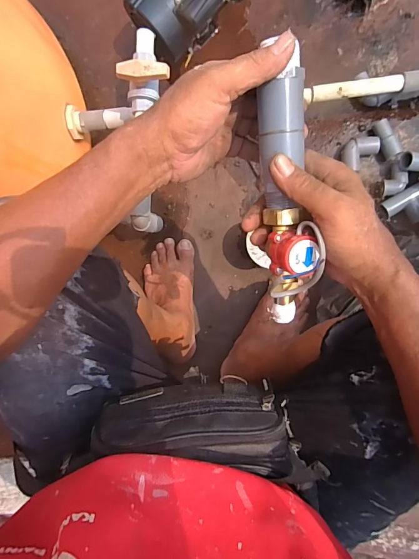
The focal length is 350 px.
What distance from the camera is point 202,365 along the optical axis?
76.1 cm

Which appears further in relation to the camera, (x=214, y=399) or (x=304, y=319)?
(x=304, y=319)

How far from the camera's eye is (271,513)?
0.861 ft

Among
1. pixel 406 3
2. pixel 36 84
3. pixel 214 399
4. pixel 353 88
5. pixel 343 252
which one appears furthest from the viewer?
pixel 406 3

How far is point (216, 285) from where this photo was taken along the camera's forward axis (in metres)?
0.76

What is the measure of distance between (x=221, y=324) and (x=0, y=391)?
18.35 inches

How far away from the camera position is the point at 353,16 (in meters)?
0.68

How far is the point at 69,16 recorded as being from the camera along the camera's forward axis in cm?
74.1

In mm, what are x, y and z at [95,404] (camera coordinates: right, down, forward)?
(-127, 140, 391)

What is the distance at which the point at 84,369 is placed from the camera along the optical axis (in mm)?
369

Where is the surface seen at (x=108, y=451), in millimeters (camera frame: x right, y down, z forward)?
(-88, 150, 307)

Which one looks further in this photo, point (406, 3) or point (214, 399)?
point (406, 3)

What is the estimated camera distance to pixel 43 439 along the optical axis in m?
0.39

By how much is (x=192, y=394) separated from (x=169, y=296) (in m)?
0.35

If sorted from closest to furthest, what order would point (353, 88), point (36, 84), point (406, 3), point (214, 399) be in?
point (214, 399) → point (36, 84) → point (353, 88) → point (406, 3)

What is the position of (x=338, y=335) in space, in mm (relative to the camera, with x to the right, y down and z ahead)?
(167, 73, 456)

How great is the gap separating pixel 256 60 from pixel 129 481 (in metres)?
0.33

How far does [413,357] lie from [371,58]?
0.65m

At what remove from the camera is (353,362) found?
1.296ft

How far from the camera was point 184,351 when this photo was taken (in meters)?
0.70

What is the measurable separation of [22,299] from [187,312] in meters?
0.43

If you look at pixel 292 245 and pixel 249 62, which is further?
pixel 292 245

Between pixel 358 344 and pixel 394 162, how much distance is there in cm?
44.2
